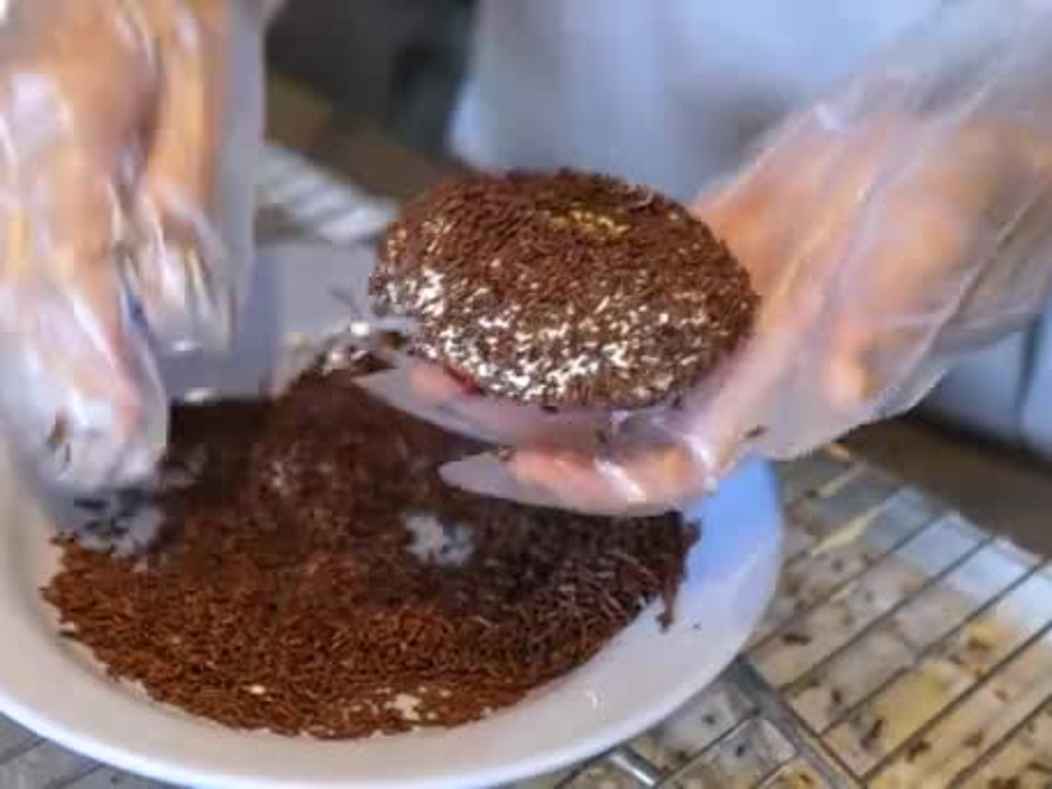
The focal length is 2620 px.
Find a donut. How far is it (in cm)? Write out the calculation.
Pixel: (564, 291)
Endpoints: (379, 259), (753, 319)
Size in the image = sqrt((753 - 379)^2 + (319 - 259)^2) = 379 px
True size ≈ 9.0 cm
Depth = focal length * true size / size in the image = 2620 * 9.0 / 379 = 62.2 cm
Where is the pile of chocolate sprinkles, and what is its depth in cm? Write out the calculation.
Pixel: (344, 573)
Endpoints: (63, 559), (672, 587)
Size in the image = sqrt((672 - 63)^2 + (587 - 559)^2) = 610 px
True size ≈ 15.5 cm
Depth = focal length * true size / size in the image = 2620 * 15.5 / 610 = 66.6 cm
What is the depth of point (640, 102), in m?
0.827
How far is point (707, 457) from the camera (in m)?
0.626
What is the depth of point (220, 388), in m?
0.741
